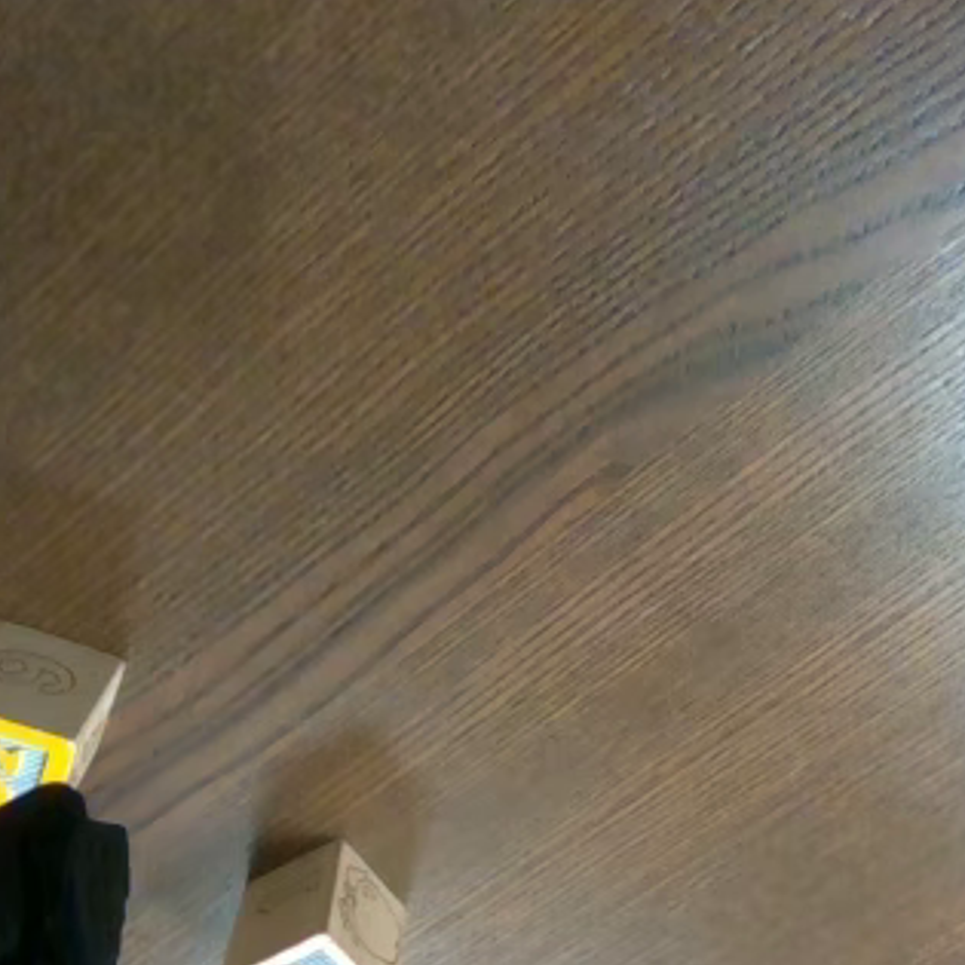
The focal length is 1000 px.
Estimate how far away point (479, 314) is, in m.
0.201
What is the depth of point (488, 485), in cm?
21.5
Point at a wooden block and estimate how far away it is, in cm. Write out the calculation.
Location: (320, 929)
Edge pixels: (232, 931), (397, 950)
Size in pixels = sqrt((397 - 232)^2 + (950 - 931)^2) = 166 px
Real size ≈ 3.9 cm
Depth = focal length * real size / size in pixels = 1000 * 3.9 / 166 = 23.5 cm
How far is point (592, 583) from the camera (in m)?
0.227
